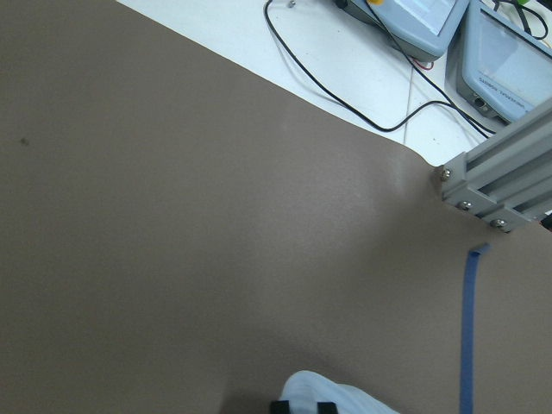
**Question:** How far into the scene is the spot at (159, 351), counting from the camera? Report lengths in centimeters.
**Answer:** 18.2 centimeters, roughly.

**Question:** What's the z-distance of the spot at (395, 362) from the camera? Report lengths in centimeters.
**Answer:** Estimated at 22.7 centimeters.

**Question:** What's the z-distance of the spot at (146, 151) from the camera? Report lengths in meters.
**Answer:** Approximately 0.220 meters.

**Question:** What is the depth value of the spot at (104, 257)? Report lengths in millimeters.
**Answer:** I'd estimate 189 millimeters.

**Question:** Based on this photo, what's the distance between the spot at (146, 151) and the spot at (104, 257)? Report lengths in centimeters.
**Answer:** 6.3 centimeters or so.

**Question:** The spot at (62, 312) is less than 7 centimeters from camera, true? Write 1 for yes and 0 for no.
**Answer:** 0

